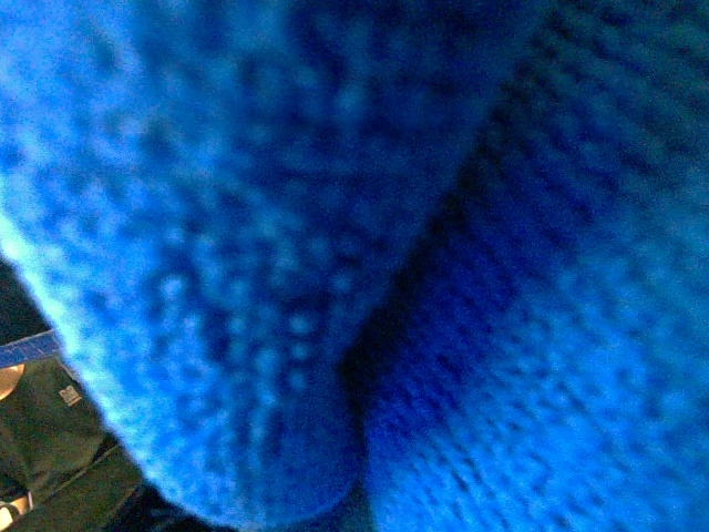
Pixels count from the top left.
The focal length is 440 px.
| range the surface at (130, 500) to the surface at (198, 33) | 5.9 cm |
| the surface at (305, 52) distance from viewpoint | 3.5 cm |
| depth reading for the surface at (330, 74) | 3.6 cm |
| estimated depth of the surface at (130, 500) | 6.0 cm |
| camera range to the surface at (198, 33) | 3.4 cm |
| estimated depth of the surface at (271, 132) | 3.7 cm |
